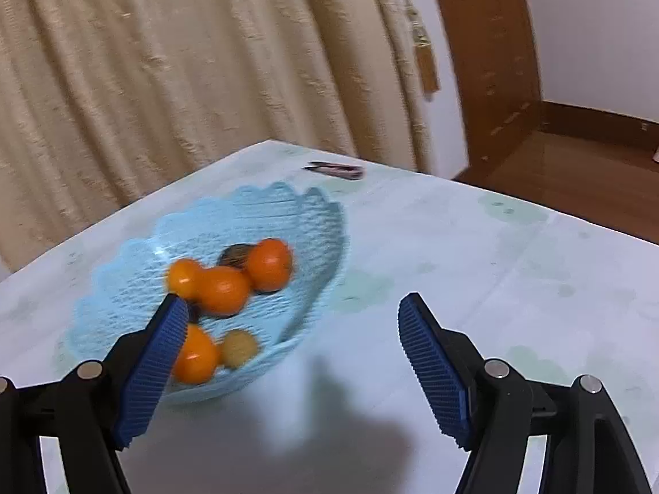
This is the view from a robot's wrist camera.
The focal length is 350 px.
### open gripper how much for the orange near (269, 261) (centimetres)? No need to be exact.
3 centimetres

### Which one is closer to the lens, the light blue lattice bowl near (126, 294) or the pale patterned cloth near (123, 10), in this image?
The light blue lattice bowl

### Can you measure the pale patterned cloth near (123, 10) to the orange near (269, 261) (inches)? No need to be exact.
25 inches

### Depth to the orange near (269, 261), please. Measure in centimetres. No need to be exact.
25 centimetres

